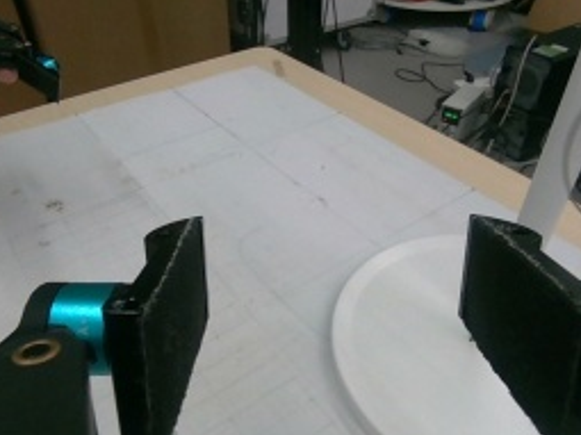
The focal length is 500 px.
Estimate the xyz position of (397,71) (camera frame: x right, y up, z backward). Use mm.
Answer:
(491, 669, -2304)

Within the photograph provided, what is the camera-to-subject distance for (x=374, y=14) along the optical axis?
2734 millimetres

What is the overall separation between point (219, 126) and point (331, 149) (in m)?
0.139

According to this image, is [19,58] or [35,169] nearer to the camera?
[19,58]

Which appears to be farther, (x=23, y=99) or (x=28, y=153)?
(x=23, y=99)

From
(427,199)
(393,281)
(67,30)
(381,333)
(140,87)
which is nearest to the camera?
(381,333)

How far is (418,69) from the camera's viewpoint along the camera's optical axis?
233.1 centimetres

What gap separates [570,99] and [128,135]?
468mm

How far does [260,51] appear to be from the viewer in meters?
0.820

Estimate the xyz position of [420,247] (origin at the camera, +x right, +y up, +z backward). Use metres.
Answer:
(0.103, -0.024, -0.395)

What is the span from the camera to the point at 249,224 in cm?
44.0

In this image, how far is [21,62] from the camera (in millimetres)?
382

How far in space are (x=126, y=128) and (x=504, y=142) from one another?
4.824 feet

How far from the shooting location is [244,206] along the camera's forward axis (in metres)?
0.462

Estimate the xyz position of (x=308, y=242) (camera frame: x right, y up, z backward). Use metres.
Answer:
(0.015, -0.022, -0.420)

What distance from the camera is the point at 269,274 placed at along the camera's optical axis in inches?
15.34

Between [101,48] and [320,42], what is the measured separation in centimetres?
81.3

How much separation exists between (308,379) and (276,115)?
1.209 feet

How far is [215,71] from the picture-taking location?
752 mm

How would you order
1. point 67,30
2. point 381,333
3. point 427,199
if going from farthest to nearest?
point 67,30
point 427,199
point 381,333

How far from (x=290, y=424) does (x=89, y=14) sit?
1778 millimetres

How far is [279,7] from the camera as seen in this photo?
2.251 metres
